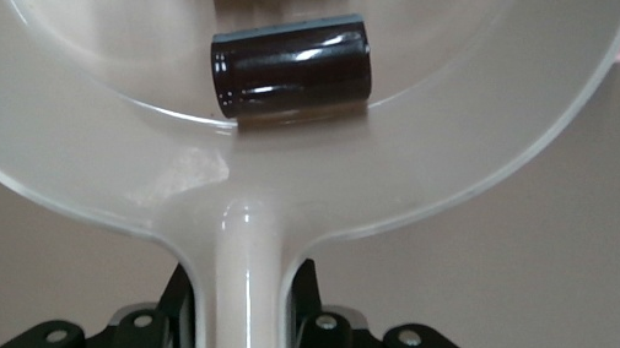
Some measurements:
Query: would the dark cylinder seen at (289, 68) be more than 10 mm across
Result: Yes
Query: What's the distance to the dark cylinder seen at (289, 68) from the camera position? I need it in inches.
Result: Roughly 6.6 in
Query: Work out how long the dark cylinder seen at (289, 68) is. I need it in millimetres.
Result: Roughly 56 mm
